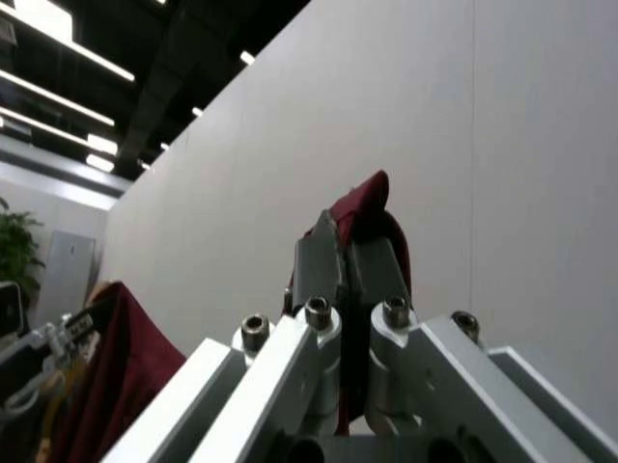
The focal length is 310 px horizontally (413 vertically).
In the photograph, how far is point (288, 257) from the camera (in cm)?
107.0
